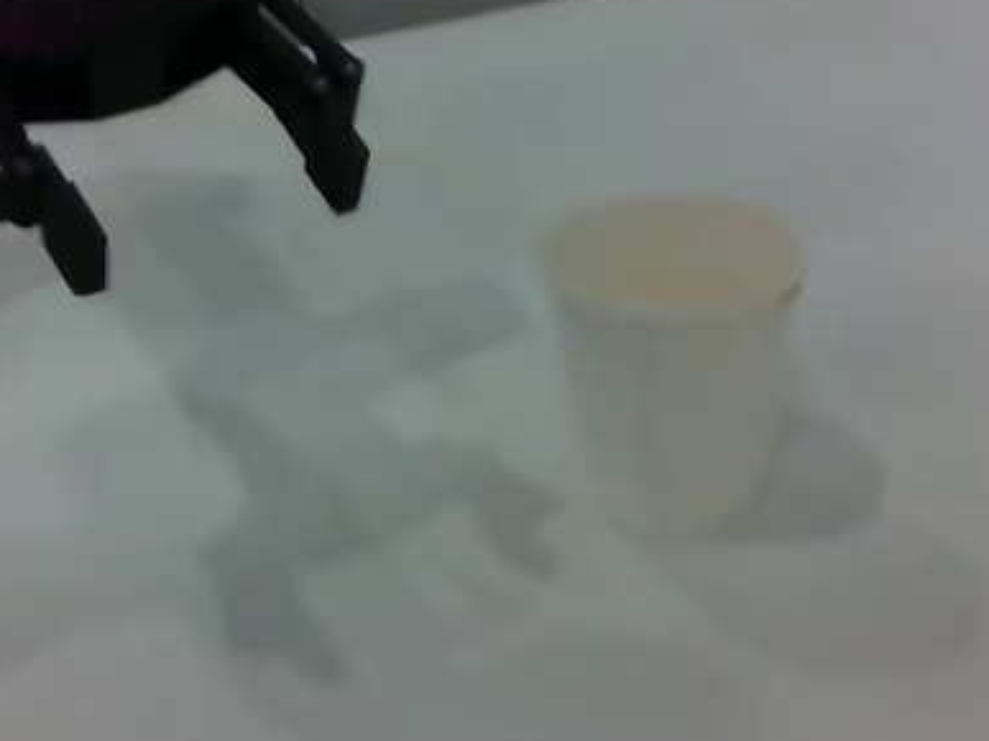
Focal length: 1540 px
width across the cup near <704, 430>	0.060 m
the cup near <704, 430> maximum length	0.098 m
